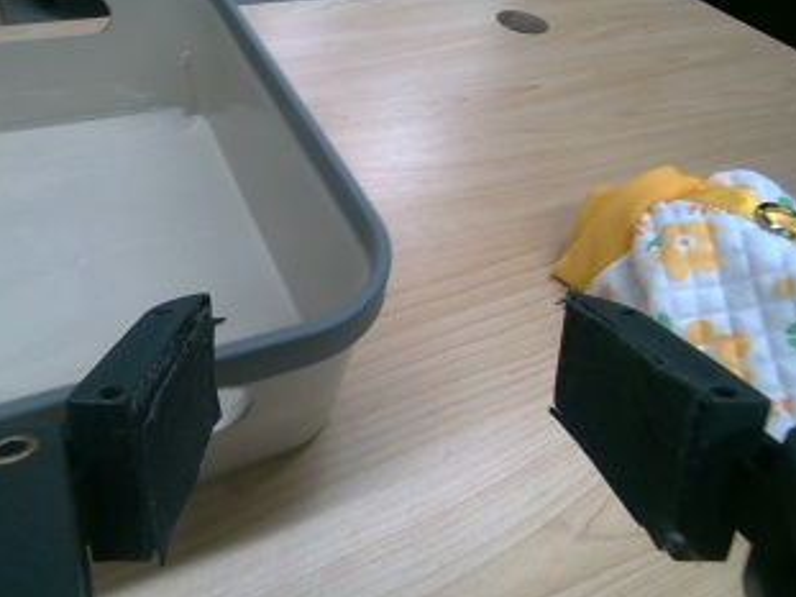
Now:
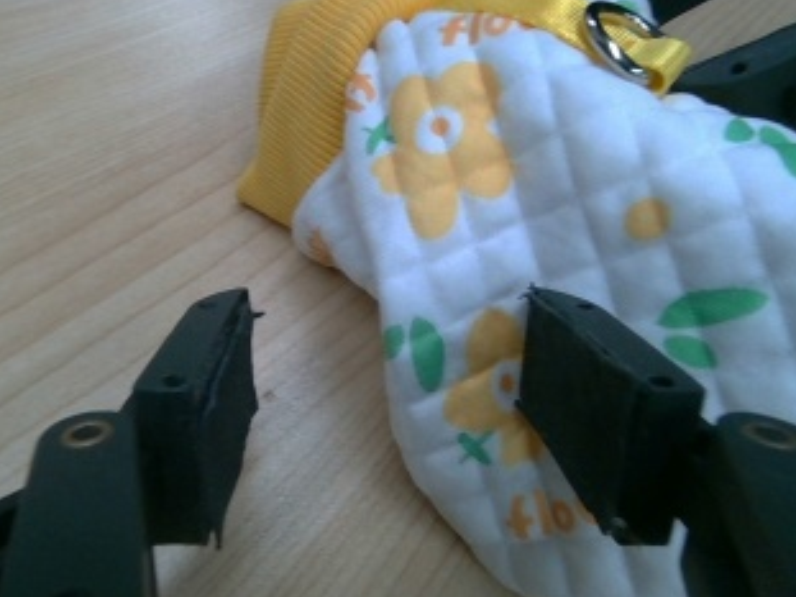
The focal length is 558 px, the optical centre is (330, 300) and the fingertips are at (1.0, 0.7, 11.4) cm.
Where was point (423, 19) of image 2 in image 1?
[676, 203]
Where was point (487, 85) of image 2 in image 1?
[709, 230]
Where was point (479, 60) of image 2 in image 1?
[706, 221]
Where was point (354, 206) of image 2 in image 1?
[635, 272]
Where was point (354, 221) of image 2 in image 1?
[632, 279]
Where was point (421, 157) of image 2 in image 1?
[673, 252]
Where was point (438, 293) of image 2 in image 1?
[674, 304]
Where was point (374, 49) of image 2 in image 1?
[650, 212]
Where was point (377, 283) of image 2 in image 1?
[647, 296]
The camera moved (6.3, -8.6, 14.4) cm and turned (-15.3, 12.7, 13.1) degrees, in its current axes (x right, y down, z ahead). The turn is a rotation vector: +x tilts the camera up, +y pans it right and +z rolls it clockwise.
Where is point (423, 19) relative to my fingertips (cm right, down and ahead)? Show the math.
In image 1: (676, 203)
Lens distortion: too large to triangulate
Depth ~ 11.4 cm
Right of the camera = (x - centre x) * depth / focal length = (423 - 330) * 11.4 / 558 = 1.9 cm
Down from the camera = (y - centre y) * depth / focal length = (19 - 300) * 11.4 / 558 = -5.7 cm
From the fingertips = (right, down, depth) - fingertips = (1.9, -5.7, 11.4) - (1.0, 0.7, 11.4) = (0.9, -6.4, 0.0) cm
If I closed now, would that point be between the fingertips? no
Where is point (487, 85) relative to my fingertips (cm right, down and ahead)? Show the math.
In image 1: (709, 230)
Lens distortion: small
Without the rotation = (709, 230) rotated by (15.3, -12.7, -13.1) degrees = (533, 17)
Shift in y = 17 - 85 = -68 px
Pixels from centre = 17 - 300 = -283 px
Depth = (focal length * move down - pixels from centre * move ahead) / shift = (558 * (-8.6) - (-283) * 14.4) / (-68) = (-4798.8 - (-4075.2)) / (-68) = -723.6 / (-68) = 10.6 cm
Right of the camera = (x - centre x) * depth / focal length = (487 - 330) * 10.6 / 558 = 3.0 cm
Down from the camera = (y - centre y) * depth / focal length = (85 - 300) * 10.6 / 558 = -4.1 cm
From the fingertips = (right, down, depth) - fingertips = (3.0, -4.1, 10.6) - (1.0, 0.7, 11.4) = (2.0, -4.8, -0.8) cm
If I closed now, would that point be between the fingertips? no
